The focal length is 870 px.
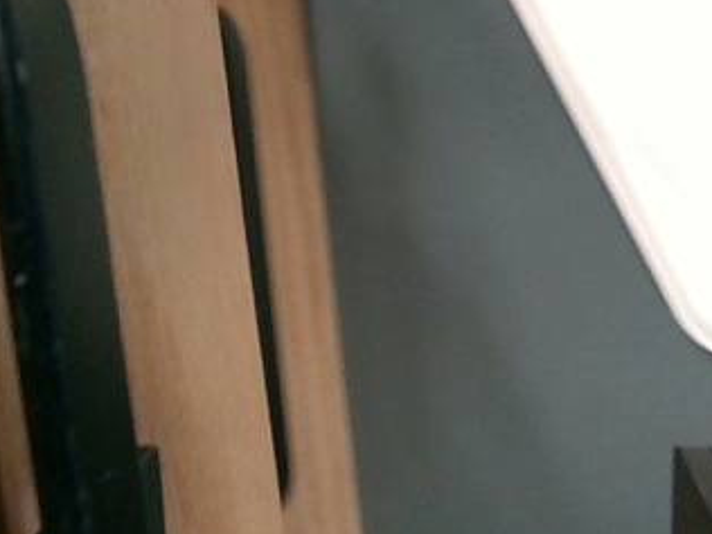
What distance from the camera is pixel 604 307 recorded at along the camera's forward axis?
0.374 metres

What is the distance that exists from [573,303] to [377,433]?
11.7cm

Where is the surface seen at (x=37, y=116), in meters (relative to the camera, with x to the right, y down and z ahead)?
(-0.038, -0.018, 0.107)

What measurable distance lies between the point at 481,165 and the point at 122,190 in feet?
0.758

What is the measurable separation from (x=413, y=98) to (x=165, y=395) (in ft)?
0.767

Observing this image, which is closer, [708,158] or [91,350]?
[91,350]

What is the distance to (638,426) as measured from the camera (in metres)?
0.380

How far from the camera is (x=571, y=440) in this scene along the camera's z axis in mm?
393

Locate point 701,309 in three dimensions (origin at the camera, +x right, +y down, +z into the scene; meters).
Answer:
(0.146, 0.019, 0.356)

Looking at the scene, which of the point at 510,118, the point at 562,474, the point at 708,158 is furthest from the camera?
the point at 562,474

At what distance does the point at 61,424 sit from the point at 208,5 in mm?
121

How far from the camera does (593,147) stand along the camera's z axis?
14.10 inches

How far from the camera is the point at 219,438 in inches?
7.90

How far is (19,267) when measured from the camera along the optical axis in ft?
0.356

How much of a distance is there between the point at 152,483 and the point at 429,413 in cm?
27.8

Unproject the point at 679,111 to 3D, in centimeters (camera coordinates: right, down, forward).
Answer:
(13.3, -6.4, 34.1)

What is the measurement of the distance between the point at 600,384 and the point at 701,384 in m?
0.043

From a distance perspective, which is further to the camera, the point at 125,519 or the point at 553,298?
the point at 553,298

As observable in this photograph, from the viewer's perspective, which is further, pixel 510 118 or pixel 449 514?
pixel 449 514

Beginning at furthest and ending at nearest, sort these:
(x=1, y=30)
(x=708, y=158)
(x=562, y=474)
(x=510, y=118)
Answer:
(x=562, y=474) → (x=510, y=118) → (x=708, y=158) → (x=1, y=30)

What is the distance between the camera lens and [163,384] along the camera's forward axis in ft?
0.603

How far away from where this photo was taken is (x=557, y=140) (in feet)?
1.198

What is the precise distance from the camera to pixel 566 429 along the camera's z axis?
1.288 ft
